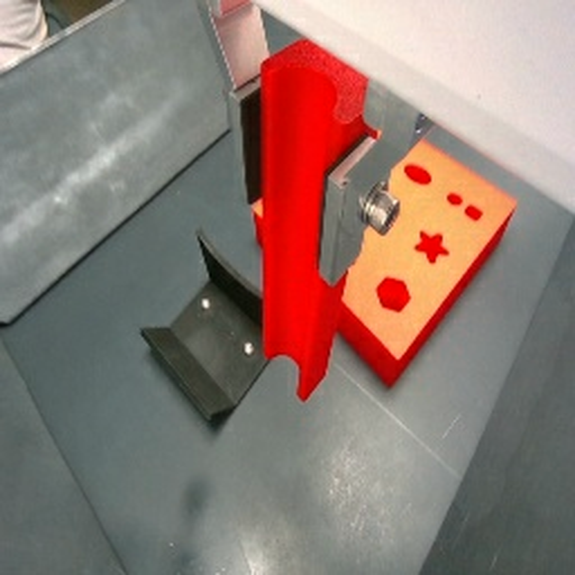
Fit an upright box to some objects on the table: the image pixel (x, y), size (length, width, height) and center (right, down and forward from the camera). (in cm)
black bracket: [212, 351]; [11.9, 11.0, 5.1]; [-8.8, 4.1, 39.7] cm

